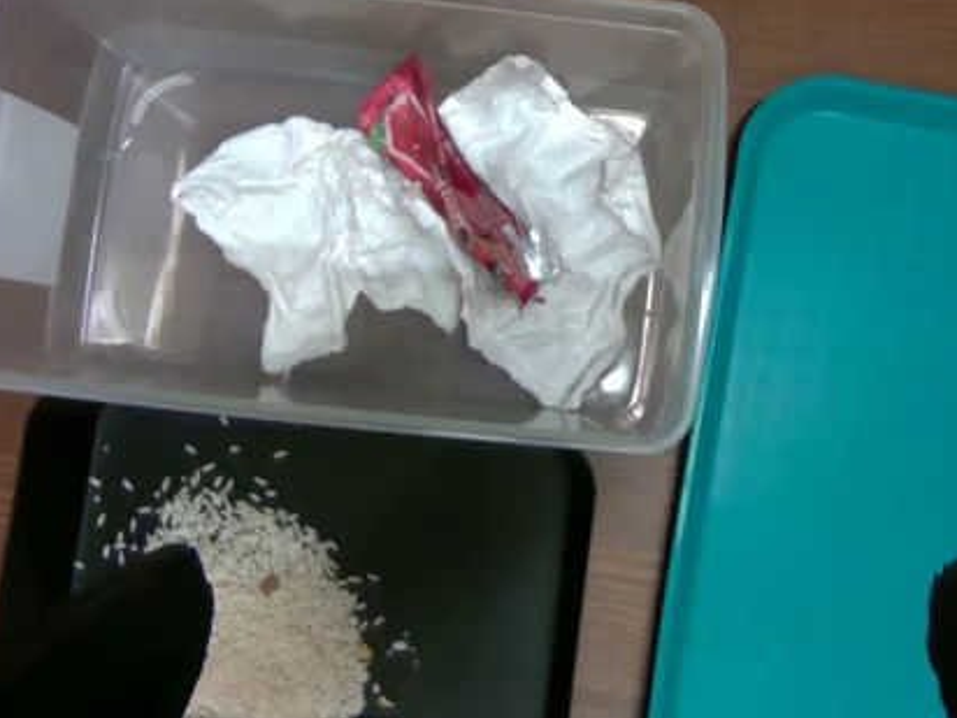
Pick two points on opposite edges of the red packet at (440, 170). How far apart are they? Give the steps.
True size ≈ 12.6 cm
Opposite edges: (384, 84), (526, 302)
Apparent size = sqrt((526 - 384)^2 + (302 - 84)^2) = 260 px
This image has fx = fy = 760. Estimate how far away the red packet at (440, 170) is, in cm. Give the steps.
Distance = focal length * true size / apparent size = 760 * 12.6 / 260 = 36.8 cm
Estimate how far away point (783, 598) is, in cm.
39.3
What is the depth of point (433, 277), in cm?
38.2
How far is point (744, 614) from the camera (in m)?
0.392
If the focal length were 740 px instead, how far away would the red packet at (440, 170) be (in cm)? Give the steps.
Distance = focal length * true size / apparent size = 740 * 12.6 / 260 = 35.9 cm
